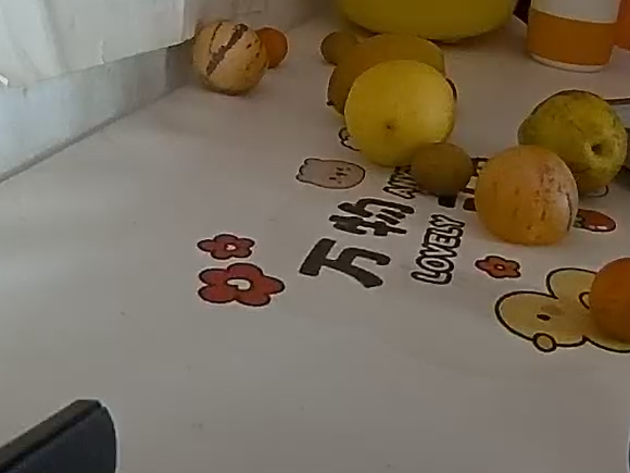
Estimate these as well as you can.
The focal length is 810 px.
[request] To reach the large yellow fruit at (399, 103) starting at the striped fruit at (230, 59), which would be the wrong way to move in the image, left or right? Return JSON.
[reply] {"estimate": "left"}
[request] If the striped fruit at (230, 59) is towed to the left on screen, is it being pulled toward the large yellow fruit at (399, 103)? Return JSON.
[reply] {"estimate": "no"}
